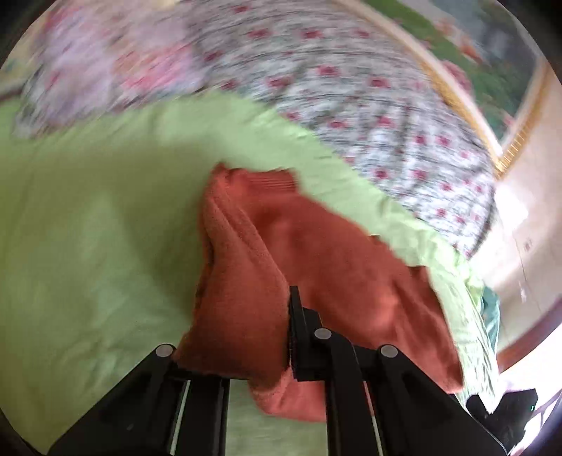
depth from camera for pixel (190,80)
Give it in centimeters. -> Estimated at 36.2 centimeters.
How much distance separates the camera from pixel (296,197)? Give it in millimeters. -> The camera is 318 millimeters from pixel (296,197).
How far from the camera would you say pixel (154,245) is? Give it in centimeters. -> Estimated at 18.0 centimeters.
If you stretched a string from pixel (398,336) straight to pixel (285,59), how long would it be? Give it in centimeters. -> 57.4 centimeters
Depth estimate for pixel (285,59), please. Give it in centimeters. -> Close to 36.5 centimeters.
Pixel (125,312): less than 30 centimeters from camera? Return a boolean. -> True
